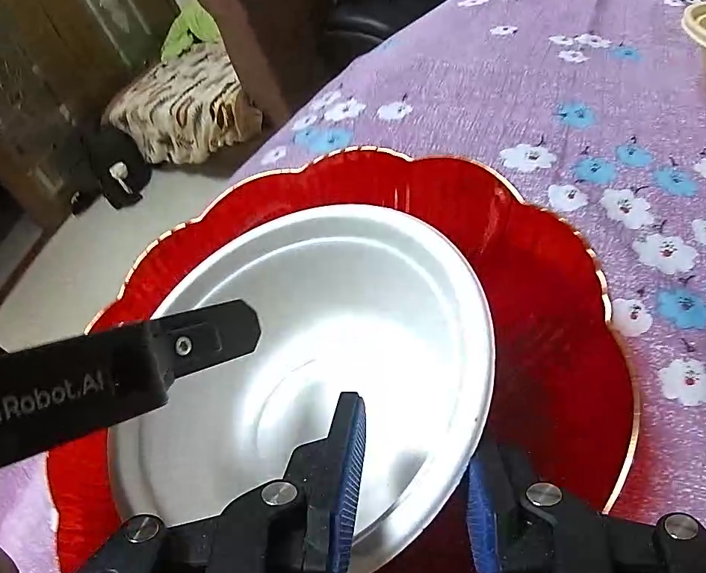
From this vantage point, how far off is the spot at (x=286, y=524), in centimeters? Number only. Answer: 7.4
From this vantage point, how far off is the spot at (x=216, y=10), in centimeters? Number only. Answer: 106.8
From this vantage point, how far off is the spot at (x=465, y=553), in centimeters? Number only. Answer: 11.1
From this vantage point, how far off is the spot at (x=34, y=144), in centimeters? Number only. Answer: 227.3
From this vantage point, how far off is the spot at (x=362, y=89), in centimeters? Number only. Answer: 29.4
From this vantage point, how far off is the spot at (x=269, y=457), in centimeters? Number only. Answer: 15.8
